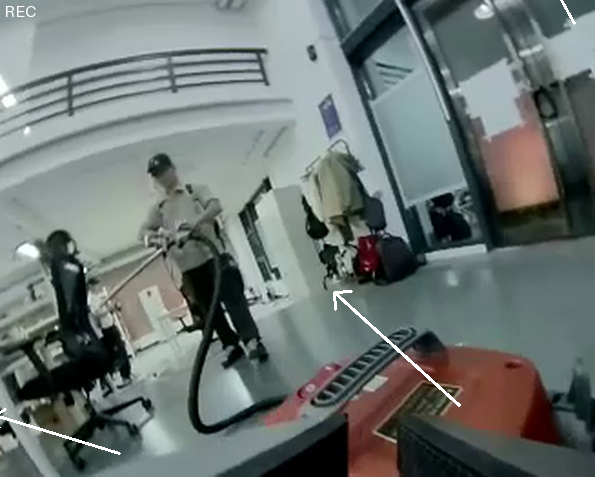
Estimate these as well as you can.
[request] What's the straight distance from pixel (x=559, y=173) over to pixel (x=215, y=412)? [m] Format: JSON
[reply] {"estimate_m": 2.82}
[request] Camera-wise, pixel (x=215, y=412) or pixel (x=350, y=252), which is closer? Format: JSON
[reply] {"estimate": "pixel (x=215, y=412)"}
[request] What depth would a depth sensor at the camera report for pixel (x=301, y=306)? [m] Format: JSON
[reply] {"estimate_m": 3.23}
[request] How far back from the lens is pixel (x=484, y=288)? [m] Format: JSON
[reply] {"estimate_m": 1.37}
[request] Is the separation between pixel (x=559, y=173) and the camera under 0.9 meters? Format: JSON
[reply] {"estimate": false}
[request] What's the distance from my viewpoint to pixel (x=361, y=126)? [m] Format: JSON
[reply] {"estimate_m": 3.07}
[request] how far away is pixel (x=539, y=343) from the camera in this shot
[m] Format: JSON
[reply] {"estimate_m": 0.66}
